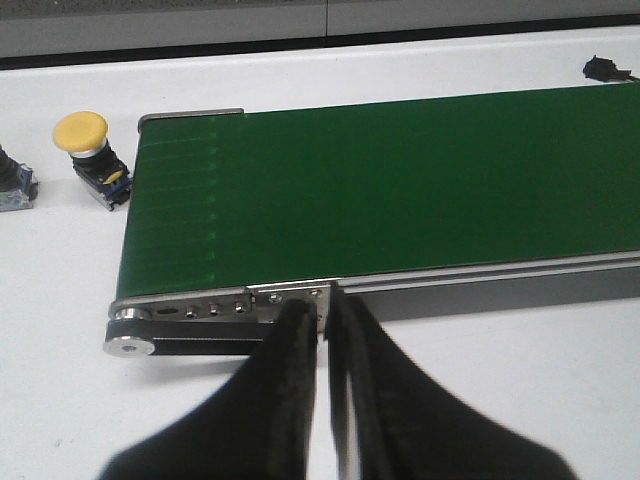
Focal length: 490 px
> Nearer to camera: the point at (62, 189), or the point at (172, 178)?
The point at (172, 178).
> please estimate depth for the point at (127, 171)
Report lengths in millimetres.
Roughly 398 millimeters.
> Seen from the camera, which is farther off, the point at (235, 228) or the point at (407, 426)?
The point at (235, 228).
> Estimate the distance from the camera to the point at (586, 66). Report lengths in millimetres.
Roughly 505 millimeters.
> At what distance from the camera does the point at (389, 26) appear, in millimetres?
Roughly 539 millimeters.
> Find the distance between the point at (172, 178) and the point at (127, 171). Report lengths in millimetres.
Roughly 78 millimeters.
